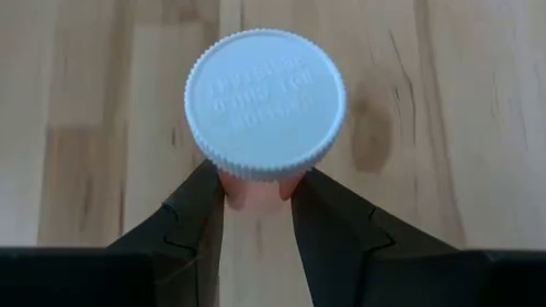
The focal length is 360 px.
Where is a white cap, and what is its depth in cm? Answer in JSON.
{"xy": [265, 102], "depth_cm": 6.1}
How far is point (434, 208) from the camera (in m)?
0.14
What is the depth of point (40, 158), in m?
0.17
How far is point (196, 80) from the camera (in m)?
0.06
